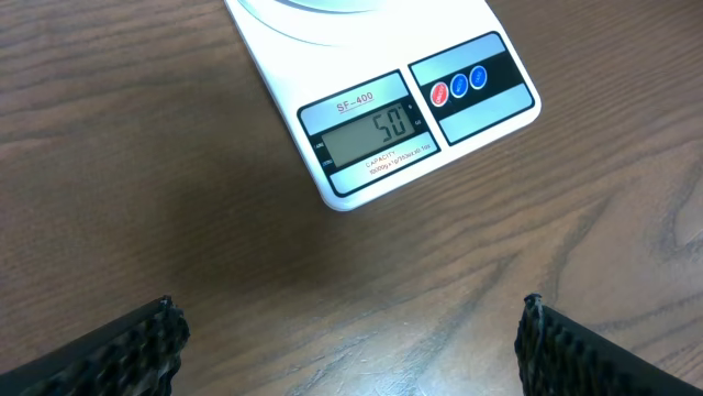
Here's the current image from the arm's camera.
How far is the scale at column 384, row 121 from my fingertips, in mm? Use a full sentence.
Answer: Distance from the claw tips to the scale at column 384, row 121 is estimated at 135 mm.
